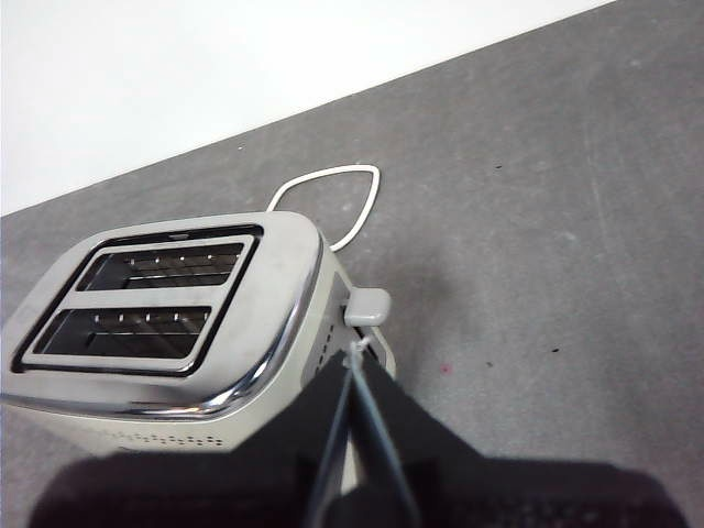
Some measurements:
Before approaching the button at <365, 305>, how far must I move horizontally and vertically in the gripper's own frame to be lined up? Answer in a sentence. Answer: To line the gripper up with the button at <365, 305> in its own frame, it should move 4 millimetres to the right and 70 millimetres down.
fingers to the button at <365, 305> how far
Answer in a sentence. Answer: From the fingertips, the distance to the button at <365, 305> comes to 189 millimetres.
